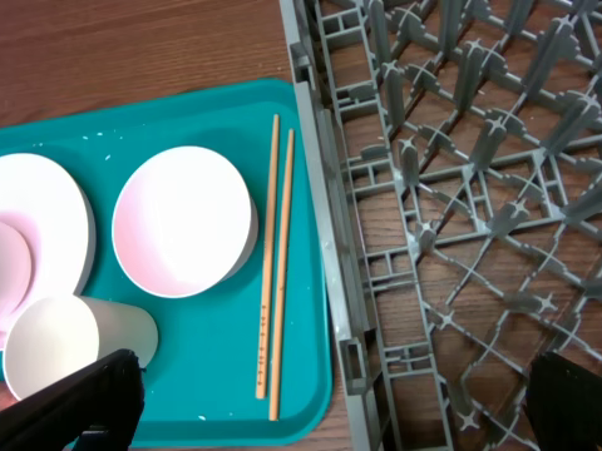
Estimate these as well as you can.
[request] Is point x=89, y=60 farther from the camera than point x=553, y=341? (Y/N)
[reply] Y.
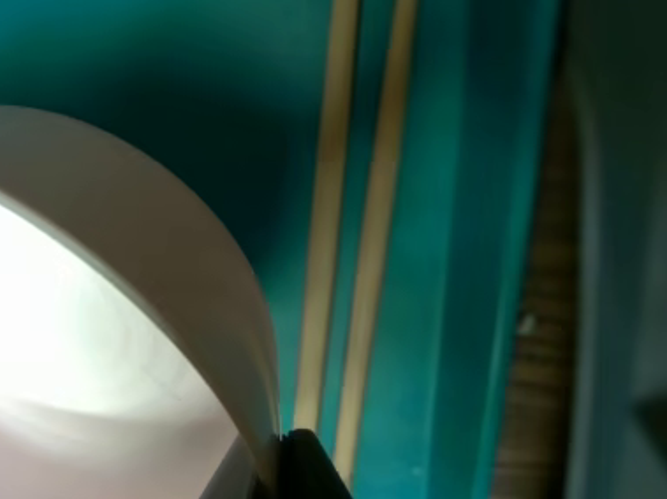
[request] Is point x=569, y=85 farther from the camera than point x=472, y=296? (Y/N)
[reply] N.
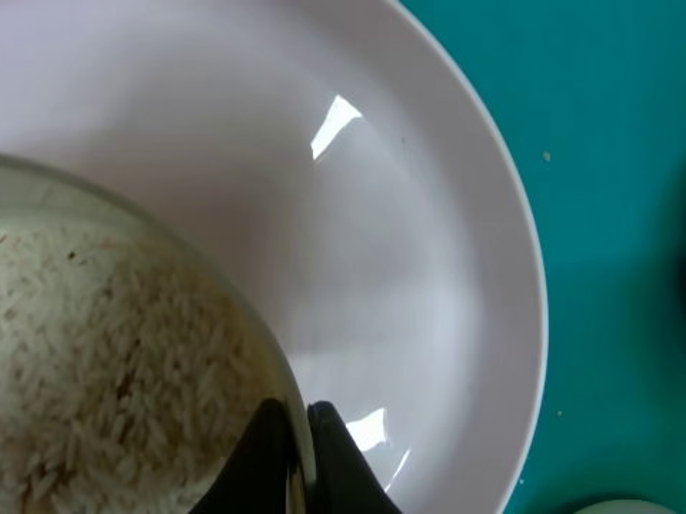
[request] Is point x=329, y=476 farther from the camera than point x=685, y=59? (Y/N)
[reply] N.
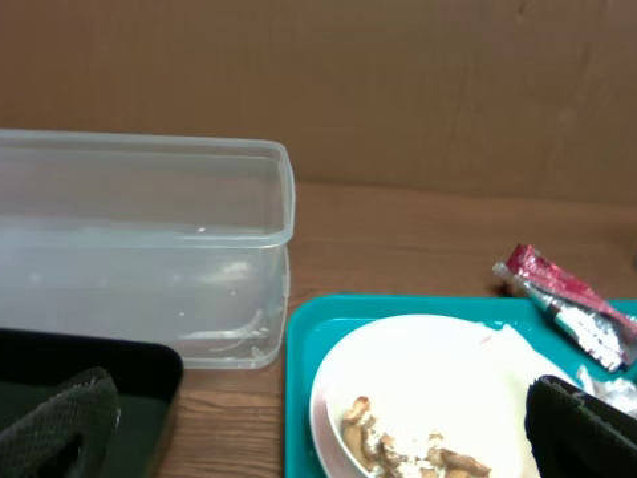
[request] Is point x=466, y=65 farther from the camera than point x=410, y=268? (Y/N)
[reply] Y.
